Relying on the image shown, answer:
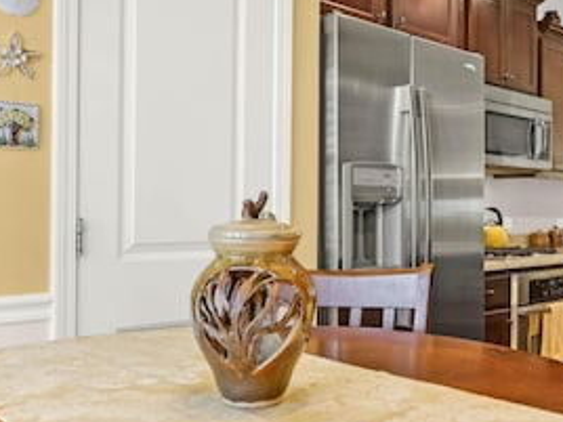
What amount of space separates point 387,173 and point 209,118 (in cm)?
74

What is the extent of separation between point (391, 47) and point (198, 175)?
3.21 feet

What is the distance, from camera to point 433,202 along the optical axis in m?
2.92

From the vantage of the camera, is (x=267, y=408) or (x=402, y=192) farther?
(x=402, y=192)

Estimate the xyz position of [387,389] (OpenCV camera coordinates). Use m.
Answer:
(0.16, 0.27, 1.08)

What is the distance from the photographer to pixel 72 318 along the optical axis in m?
2.17

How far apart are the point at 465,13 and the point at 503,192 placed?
55.8 inches

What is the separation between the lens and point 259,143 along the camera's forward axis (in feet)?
8.44

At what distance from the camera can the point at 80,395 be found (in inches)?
43.4

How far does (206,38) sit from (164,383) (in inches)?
61.3

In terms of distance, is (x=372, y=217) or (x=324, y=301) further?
(x=372, y=217)

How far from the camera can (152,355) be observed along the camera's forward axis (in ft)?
4.48

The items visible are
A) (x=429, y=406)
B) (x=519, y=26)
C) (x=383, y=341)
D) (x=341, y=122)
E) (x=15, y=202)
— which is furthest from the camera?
(x=519, y=26)

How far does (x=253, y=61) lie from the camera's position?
8.42 feet

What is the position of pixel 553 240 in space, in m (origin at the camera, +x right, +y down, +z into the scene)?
(1.92, 0.21, 4.84)

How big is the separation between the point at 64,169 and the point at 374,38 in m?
1.30

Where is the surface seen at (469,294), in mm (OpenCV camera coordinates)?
(825, 368, 3056)

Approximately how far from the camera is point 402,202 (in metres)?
2.80

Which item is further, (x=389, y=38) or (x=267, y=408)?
(x=389, y=38)

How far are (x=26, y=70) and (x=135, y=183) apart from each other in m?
0.44

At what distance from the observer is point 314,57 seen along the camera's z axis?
2.73 meters

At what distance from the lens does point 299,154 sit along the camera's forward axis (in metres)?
2.68

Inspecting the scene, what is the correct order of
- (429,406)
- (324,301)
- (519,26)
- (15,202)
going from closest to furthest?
1. (429,406)
2. (324,301)
3. (15,202)
4. (519,26)
